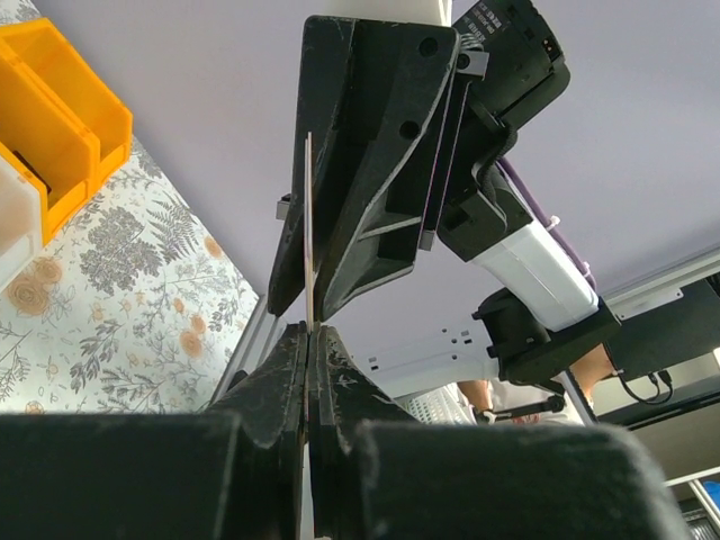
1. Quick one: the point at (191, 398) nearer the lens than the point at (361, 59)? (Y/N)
N
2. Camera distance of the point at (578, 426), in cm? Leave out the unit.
3.4
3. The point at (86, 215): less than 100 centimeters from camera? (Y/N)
Y
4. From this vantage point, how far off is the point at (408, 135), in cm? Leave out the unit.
18.6
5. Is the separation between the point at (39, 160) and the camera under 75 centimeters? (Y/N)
Y
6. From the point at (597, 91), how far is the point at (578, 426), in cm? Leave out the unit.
78.0
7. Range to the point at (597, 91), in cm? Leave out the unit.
70.1
